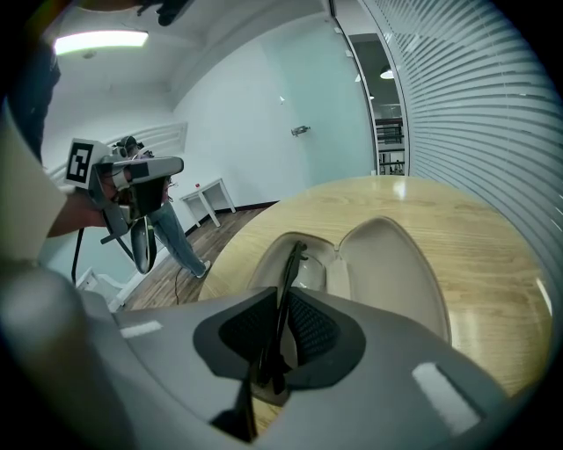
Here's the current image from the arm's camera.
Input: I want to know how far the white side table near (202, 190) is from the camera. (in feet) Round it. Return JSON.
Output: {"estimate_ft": 6}
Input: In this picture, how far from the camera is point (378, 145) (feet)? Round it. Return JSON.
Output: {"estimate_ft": 4}
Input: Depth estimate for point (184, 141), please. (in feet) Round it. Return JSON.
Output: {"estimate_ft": 7}
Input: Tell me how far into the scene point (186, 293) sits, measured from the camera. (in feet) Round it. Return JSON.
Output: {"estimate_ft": 4}
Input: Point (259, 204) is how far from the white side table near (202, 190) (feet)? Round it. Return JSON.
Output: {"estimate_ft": 3}
